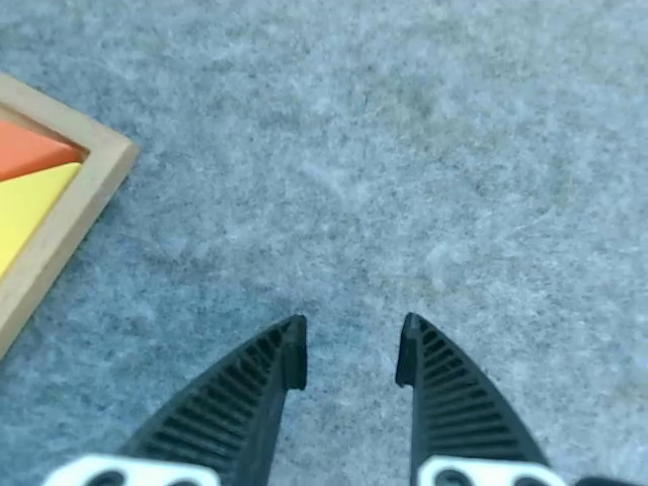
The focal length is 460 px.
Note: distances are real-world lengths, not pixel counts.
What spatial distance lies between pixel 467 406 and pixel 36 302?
0.130 metres

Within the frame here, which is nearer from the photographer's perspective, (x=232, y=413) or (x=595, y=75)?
(x=232, y=413)

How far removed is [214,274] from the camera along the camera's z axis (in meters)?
0.146

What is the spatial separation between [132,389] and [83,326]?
25mm

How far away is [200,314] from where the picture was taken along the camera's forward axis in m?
0.143

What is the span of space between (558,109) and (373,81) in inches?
2.57

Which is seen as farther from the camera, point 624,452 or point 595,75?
point 595,75

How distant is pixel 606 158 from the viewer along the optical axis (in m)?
0.155

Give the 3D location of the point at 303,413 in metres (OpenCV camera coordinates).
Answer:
(-0.010, 0.051, 0.137)

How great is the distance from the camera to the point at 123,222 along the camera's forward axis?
0.492ft

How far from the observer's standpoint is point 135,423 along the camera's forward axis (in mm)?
136

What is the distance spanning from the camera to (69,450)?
0.440 ft

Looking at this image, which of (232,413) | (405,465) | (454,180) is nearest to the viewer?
(232,413)

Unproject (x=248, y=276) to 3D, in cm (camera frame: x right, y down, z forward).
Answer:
(-2.8, 1.1, 14.6)

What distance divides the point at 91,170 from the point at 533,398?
0.154 m

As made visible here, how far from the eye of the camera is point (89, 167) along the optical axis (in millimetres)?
145

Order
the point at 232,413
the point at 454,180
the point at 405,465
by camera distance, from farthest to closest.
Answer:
the point at 454,180 → the point at 405,465 → the point at 232,413

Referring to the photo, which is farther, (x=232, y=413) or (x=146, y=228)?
(x=146, y=228)

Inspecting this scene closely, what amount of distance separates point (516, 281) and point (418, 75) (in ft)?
0.259

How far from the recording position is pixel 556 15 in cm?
16.9

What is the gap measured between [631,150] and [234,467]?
0.517 ft

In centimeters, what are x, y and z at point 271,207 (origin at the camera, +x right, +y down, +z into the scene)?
(-2.1, -1.2, 15.1)

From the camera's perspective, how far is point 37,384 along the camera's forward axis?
138 millimetres
